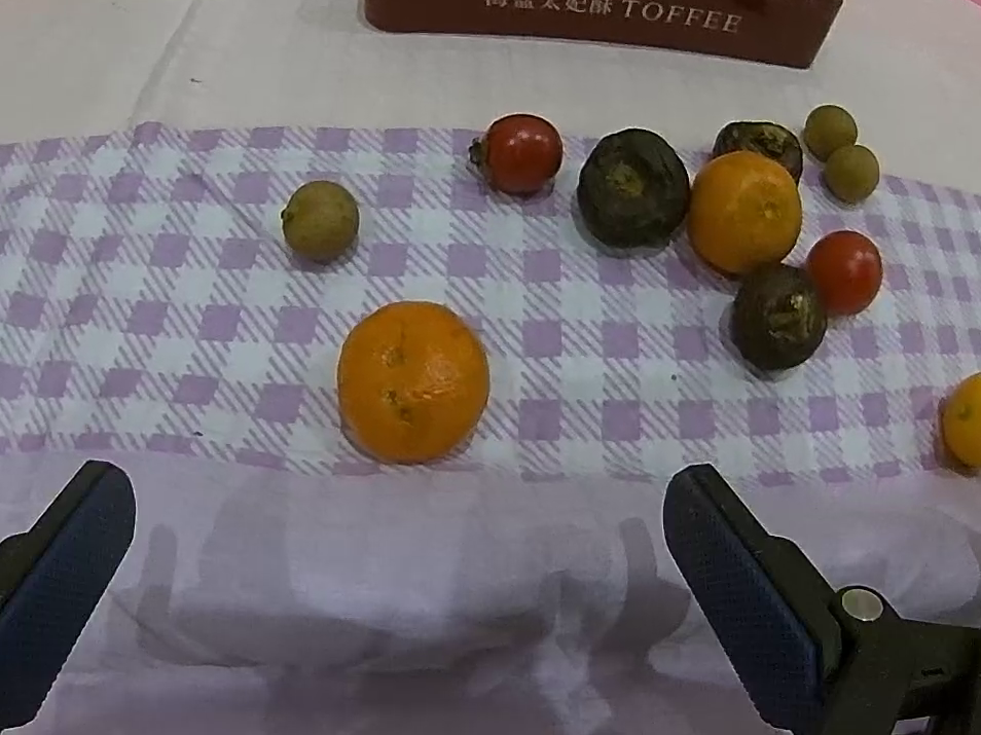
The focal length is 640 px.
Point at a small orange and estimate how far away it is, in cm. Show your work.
Pixel: (408, 367)
Opposite edges: (413, 301), (413, 462)
Apparent size = 462 - 301 = 161 px
Physical size ≈ 4.2 cm
Distance = focal length · physical size / apparent size = 640 · 4.2 / 161 = 16.7 cm
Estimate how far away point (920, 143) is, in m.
0.243
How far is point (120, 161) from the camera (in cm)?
23.2
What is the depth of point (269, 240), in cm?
21.4
